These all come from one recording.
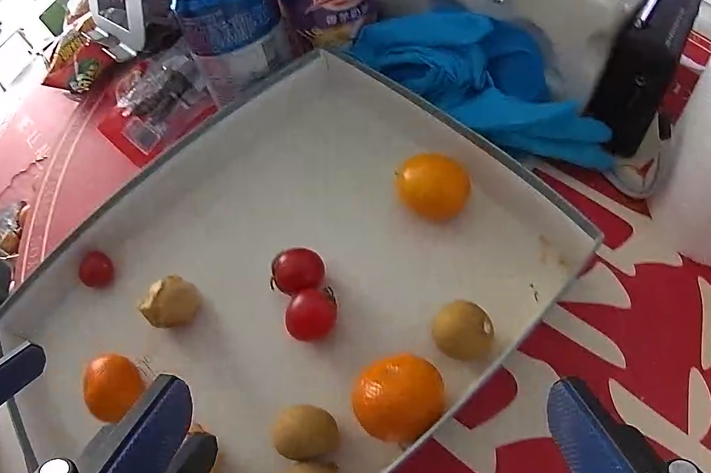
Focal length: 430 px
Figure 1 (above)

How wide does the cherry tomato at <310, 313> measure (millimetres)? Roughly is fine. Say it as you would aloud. twenty-four millimetres
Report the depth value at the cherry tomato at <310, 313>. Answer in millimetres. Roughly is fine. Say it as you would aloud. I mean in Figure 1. one hundred eighty-seven millimetres
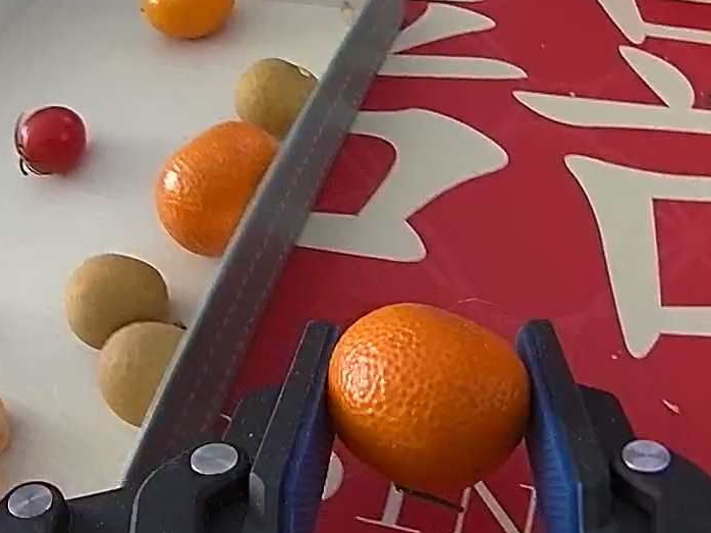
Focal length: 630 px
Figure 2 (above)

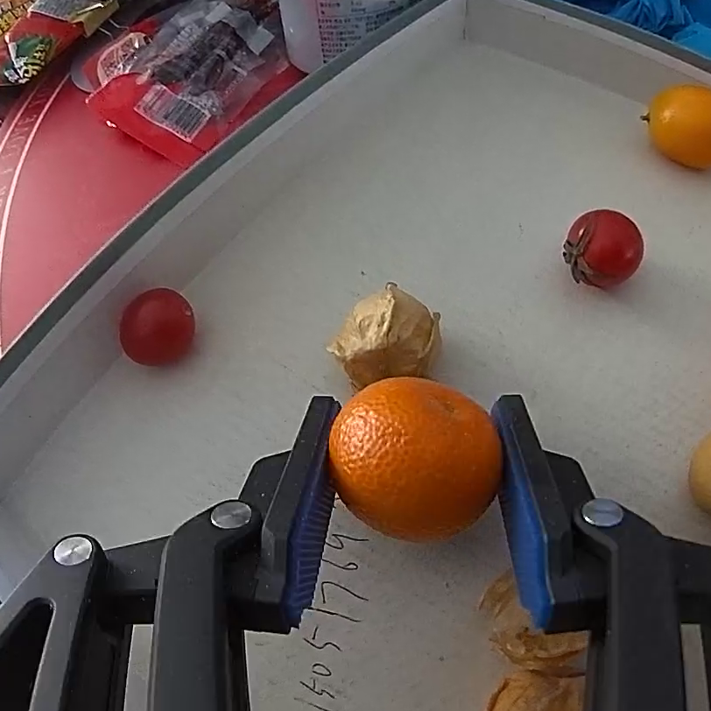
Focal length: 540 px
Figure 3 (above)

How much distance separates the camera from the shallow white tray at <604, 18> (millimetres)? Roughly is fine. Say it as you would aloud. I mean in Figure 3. two hundred four millimetres
